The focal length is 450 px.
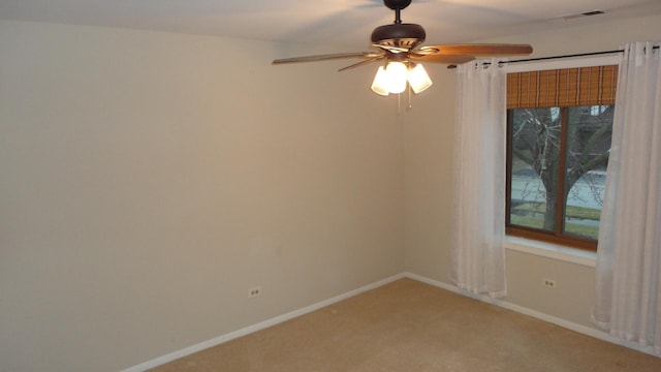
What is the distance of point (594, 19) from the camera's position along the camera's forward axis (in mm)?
3113

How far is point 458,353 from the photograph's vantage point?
134 inches

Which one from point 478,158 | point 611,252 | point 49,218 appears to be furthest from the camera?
point 478,158

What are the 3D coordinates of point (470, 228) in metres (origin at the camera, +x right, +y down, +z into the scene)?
(1.27, 0.39, 4.11)

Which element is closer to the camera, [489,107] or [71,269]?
[71,269]

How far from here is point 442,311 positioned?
4.13 meters

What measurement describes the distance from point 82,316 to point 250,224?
1332mm

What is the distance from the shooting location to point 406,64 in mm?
2195

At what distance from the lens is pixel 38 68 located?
2689 mm

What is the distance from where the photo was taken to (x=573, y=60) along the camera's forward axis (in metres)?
3.43

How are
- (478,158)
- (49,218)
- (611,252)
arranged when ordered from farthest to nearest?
(478,158)
(611,252)
(49,218)

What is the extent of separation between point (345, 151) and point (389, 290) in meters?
1.51

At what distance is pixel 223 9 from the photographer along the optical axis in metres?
2.43

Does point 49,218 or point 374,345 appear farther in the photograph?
point 374,345

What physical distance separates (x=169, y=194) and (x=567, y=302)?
3270 mm

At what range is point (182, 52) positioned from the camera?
3189mm

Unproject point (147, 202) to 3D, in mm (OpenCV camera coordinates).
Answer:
(-1273, 111, 3150)

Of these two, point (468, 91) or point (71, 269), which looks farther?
point (468, 91)

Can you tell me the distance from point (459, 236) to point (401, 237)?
2.79ft

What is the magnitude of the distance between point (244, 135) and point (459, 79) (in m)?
1.97

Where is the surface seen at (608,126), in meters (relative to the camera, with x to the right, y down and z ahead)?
(2.19, -0.47, 3.57)

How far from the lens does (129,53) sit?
2.97m

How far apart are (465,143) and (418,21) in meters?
1.51
